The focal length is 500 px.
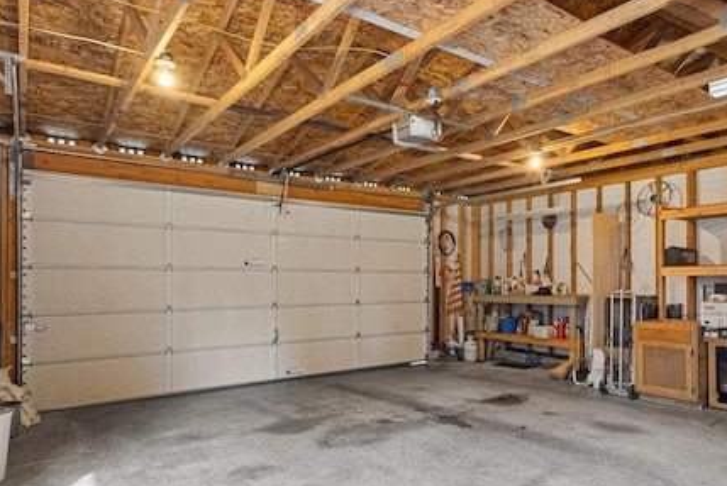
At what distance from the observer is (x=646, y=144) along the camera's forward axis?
5.24 metres

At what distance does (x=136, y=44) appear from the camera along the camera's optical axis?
431 cm

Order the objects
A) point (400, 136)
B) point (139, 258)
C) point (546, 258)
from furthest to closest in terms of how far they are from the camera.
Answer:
point (546, 258), point (139, 258), point (400, 136)

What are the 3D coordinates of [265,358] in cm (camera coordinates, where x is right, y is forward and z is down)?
(-129, 687, 158)

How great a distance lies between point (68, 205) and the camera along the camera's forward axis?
19.6 feet

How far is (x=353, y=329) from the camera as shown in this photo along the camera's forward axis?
760 centimetres

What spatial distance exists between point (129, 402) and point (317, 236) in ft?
10.3

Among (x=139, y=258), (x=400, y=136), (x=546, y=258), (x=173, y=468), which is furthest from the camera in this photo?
(x=546, y=258)

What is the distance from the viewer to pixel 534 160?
6031mm

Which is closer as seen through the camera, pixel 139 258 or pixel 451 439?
pixel 451 439

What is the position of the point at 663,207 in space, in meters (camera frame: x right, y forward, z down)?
(3.68, 5.72, -0.44)

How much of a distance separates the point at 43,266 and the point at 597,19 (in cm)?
577

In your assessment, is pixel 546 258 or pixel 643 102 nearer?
pixel 643 102

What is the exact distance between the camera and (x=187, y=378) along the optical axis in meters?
6.35

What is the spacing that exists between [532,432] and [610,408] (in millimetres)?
1337

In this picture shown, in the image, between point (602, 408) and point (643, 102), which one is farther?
point (602, 408)

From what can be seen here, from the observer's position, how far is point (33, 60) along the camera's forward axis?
175 inches

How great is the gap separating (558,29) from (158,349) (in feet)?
17.9

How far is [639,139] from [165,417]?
5748mm

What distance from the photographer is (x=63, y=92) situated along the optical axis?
515 cm

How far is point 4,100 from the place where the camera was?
17.7 feet

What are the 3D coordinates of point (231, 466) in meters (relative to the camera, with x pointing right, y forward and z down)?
(-0.94, 3.64, 1.63)

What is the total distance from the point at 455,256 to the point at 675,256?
4.05 meters
